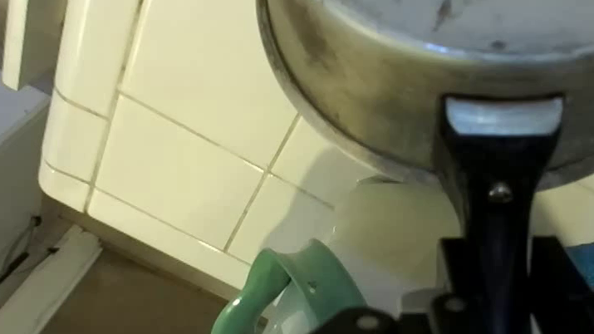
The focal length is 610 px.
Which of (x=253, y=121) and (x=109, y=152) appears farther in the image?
(x=109, y=152)

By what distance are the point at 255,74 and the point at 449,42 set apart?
253mm

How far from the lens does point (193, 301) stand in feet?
7.60

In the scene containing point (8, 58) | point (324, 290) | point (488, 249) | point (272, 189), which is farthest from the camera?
point (8, 58)

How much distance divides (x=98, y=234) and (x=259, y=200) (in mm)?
1876

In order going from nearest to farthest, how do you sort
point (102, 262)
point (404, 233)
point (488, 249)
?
1. point (488, 249)
2. point (404, 233)
3. point (102, 262)

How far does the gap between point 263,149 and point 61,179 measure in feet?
0.56

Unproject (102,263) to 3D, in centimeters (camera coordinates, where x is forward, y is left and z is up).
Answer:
(230.4, 68.4, -35.1)

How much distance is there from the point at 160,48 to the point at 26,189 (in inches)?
57.31

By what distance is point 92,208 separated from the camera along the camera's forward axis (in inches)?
19.38

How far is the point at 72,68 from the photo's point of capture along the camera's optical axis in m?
0.41

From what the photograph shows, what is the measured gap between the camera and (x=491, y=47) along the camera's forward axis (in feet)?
0.40

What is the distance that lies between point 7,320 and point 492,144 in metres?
1.98

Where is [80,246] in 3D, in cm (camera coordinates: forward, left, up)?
(208.8, 68.7, -26.0)

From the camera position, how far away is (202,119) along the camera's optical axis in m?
0.40

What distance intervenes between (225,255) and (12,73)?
0.21 meters

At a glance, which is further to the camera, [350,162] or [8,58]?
[8,58]

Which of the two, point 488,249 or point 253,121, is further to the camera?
point 253,121

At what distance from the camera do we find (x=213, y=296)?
7.411 ft

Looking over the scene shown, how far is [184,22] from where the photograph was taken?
363 mm

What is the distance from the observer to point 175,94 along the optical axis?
0.40 m

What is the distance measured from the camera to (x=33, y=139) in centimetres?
158.1

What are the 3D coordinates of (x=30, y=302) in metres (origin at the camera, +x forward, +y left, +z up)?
(1.921, 0.773, -0.401)
